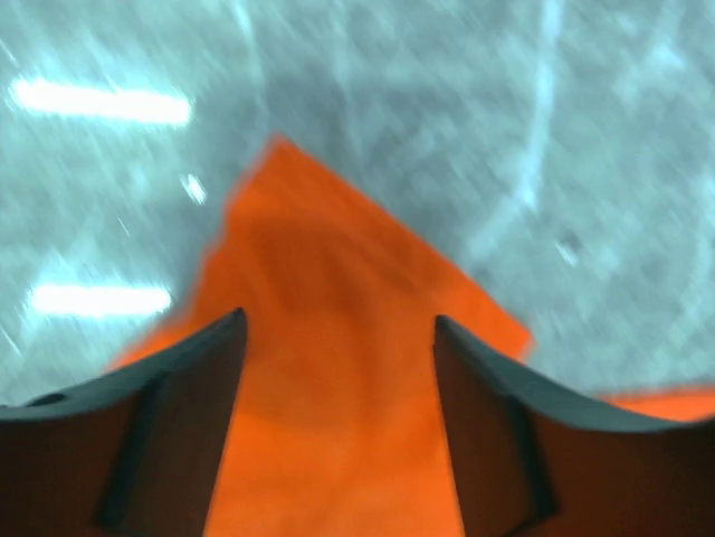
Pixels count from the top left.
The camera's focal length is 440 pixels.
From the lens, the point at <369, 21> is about 6 inches away.
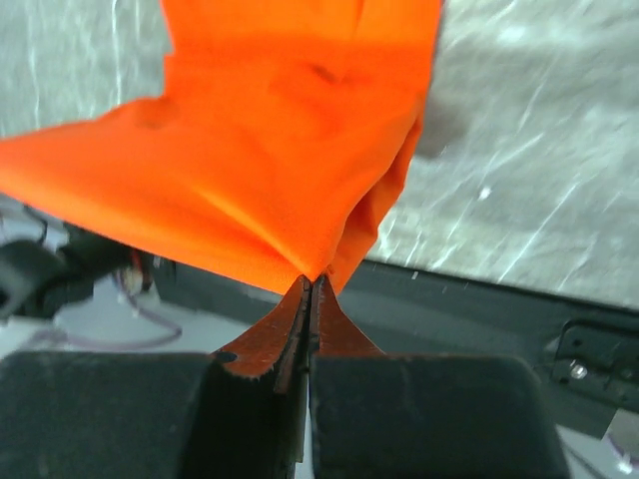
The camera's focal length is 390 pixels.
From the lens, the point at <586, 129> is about 9 inches away.
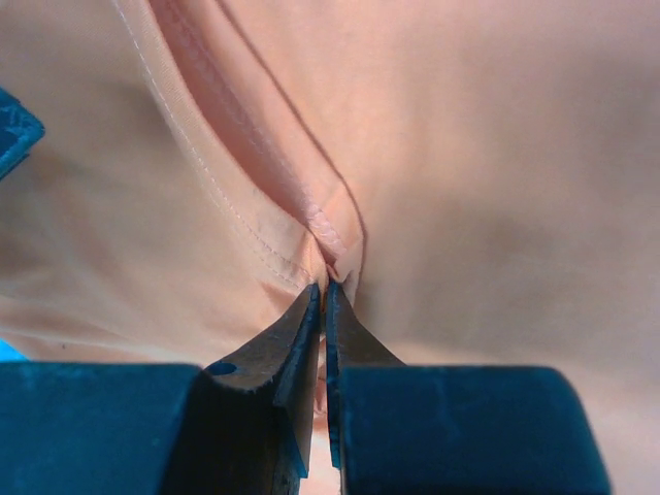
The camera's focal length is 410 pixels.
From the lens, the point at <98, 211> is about 6 inches away.
